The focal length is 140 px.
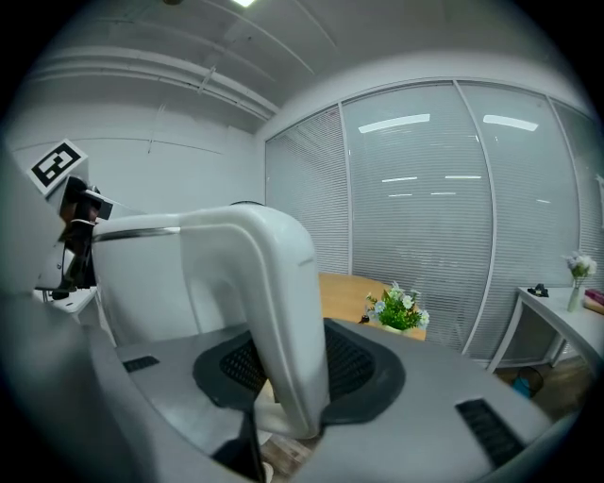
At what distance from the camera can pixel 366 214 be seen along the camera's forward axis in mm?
1039

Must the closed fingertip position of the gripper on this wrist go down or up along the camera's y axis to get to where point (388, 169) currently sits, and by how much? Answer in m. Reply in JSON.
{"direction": "up", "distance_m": 0.606}

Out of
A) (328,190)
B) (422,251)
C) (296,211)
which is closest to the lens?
(422,251)

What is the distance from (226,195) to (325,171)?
1.081 meters

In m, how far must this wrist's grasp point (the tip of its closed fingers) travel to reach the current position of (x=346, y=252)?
1.127

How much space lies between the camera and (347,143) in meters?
1.046

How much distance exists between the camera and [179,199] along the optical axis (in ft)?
3.519

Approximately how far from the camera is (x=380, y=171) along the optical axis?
933 millimetres

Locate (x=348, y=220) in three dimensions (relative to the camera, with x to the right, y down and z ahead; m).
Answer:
(0.377, -0.191, 1.130)

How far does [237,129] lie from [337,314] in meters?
2.263

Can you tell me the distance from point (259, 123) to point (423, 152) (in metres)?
2.029

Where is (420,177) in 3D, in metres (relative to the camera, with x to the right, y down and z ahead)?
(0.818, -0.458, 0.773)

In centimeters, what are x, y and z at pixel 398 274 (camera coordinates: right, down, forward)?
(71.0, 22.7, 92.8)

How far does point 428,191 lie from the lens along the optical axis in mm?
753

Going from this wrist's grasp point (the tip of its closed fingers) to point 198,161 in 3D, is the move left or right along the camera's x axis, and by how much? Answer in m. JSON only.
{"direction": "left", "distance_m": 1.088}

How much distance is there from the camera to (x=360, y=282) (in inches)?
35.39

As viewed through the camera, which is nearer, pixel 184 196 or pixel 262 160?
pixel 184 196

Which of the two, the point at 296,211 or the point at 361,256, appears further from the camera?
the point at 296,211

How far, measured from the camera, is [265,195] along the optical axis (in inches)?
65.47

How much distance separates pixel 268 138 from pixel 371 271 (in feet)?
6.201

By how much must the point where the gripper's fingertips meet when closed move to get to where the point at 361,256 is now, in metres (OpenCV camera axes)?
(0.479, 0.048, 0.980)

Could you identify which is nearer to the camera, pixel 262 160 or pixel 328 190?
pixel 328 190

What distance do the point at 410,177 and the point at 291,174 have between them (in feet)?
3.612

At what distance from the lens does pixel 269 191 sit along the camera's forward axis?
5.298ft

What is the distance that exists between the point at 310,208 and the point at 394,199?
0.726 meters

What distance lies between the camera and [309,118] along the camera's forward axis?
1.227m

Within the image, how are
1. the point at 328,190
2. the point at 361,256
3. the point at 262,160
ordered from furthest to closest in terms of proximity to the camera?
the point at 262,160 → the point at 328,190 → the point at 361,256
